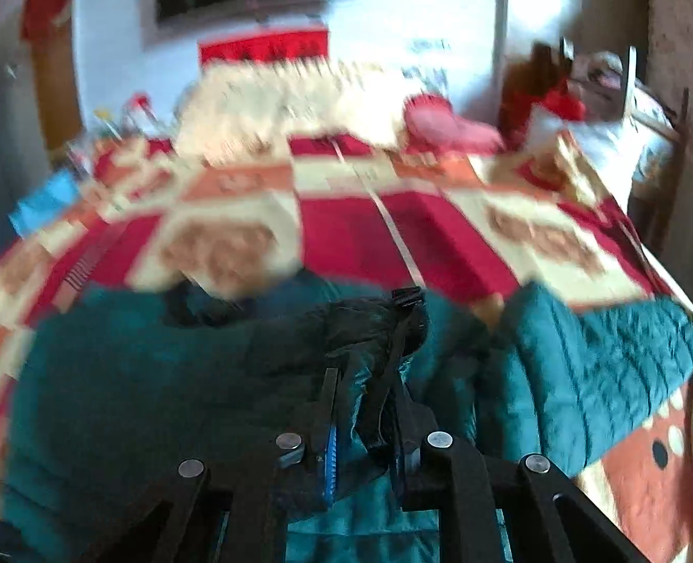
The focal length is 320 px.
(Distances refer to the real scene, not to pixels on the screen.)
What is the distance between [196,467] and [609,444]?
0.881 ft

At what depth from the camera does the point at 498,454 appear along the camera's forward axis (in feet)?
0.514

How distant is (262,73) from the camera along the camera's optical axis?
871 millimetres

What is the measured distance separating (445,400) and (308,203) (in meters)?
0.400

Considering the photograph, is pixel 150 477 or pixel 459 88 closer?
pixel 150 477

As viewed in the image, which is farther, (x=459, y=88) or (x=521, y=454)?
(x=459, y=88)

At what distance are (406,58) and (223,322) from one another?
108.3cm

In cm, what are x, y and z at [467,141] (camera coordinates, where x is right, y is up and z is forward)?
(32.6, 38.7, 77.1)

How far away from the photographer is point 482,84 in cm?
93.8

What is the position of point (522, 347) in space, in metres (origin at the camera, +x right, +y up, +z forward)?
(0.123, -0.045, 0.195)

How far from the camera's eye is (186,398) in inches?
7.46

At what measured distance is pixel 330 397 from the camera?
0.309 ft

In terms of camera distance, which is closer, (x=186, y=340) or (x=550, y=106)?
(x=186, y=340)

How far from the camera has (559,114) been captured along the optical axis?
71.9 cm

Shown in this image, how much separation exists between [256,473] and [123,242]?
54.2 cm

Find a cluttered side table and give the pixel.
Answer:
(606, 101)

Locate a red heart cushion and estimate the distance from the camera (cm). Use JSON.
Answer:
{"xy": [440, 122], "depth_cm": 84.5}

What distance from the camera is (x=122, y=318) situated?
0.873 ft

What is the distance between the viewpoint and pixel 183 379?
0.204 metres

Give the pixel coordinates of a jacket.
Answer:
(367, 328)
